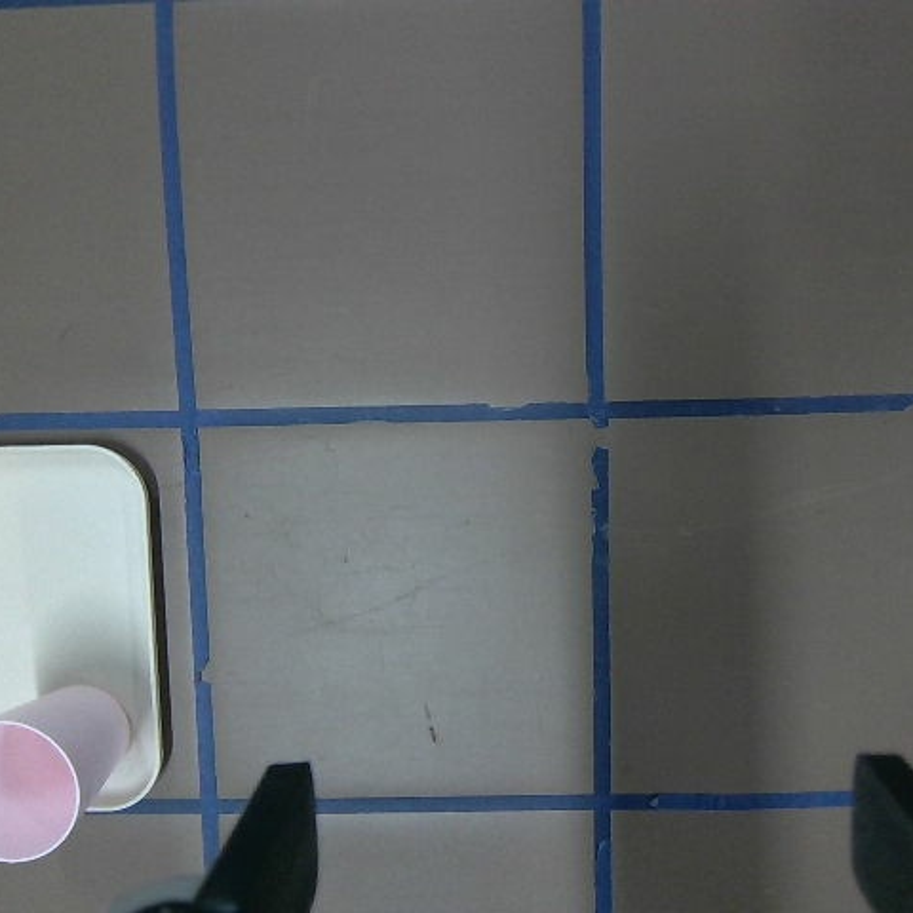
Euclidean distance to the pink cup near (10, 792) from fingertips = 43 centimetres
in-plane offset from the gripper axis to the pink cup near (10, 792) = 28 centimetres to the left, 15 centimetres down
